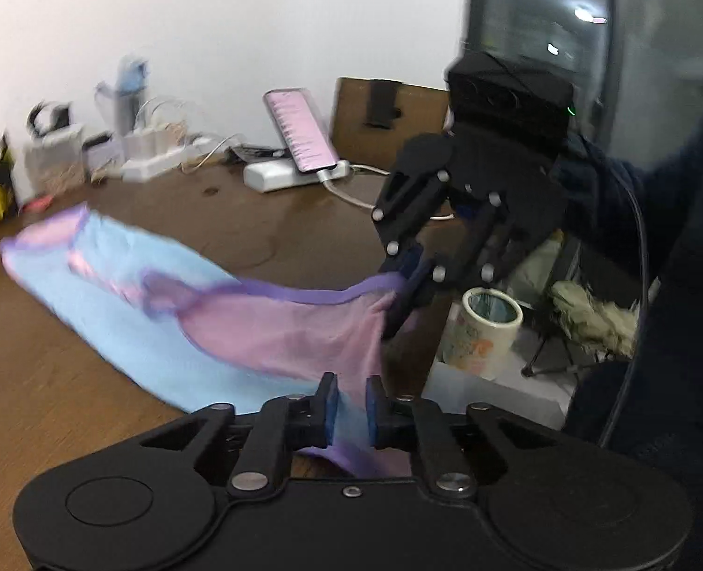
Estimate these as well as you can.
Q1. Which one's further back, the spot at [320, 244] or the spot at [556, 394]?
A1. The spot at [556, 394].

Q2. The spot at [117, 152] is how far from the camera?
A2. 594 mm.

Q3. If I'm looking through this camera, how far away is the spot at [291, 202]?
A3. 443 mm.

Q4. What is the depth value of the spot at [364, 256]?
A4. 336 mm.

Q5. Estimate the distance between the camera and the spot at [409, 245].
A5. 213 mm.

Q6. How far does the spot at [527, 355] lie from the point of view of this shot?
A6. 1278 mm.

